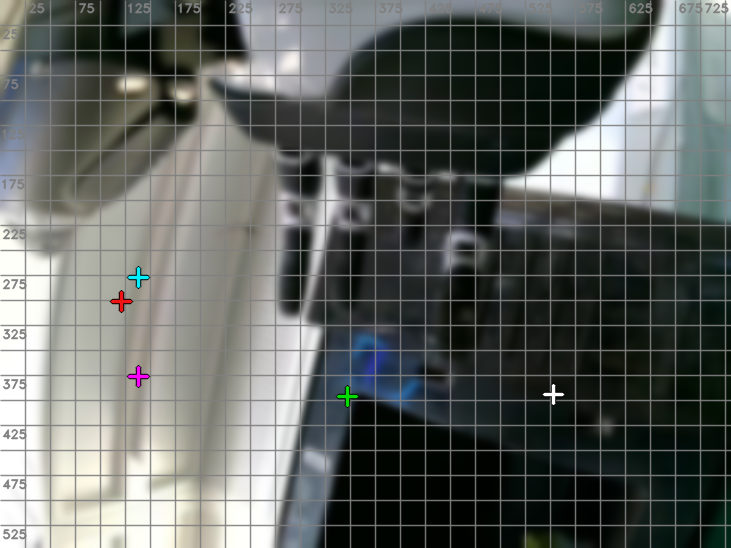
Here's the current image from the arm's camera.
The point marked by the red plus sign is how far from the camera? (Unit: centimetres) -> roughly 81.2 cm
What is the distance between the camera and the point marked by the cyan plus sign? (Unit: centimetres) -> roughly 85.2 cm
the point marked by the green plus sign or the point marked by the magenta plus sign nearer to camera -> the point marked by the green plus sign
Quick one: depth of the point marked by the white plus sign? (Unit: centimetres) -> roughly 18.3 cm
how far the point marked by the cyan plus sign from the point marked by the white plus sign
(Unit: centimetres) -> roughly 92.2 cm
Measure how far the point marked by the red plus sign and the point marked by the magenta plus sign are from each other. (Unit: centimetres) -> roughly 18.7 cm
